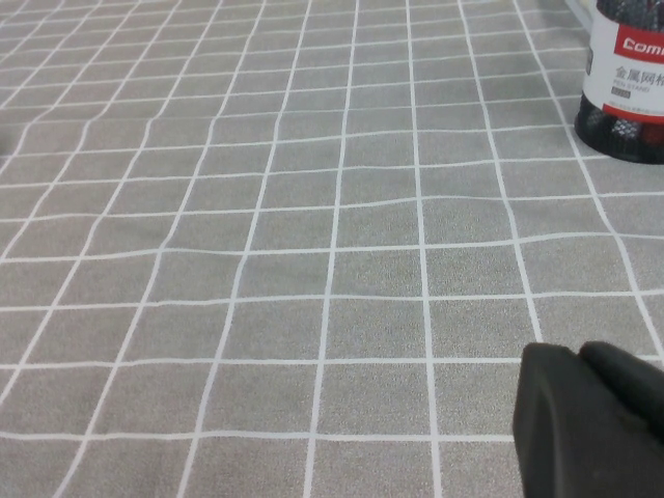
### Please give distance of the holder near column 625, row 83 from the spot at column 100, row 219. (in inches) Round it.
about 12 in

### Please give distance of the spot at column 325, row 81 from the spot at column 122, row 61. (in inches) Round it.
about 8 in

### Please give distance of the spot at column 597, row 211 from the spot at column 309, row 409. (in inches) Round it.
about 7 in

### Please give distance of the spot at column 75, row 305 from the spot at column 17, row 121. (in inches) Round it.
about 10 in

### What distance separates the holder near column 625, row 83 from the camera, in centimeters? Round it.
about 33 cm

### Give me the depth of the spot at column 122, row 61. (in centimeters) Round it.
about 59 cm

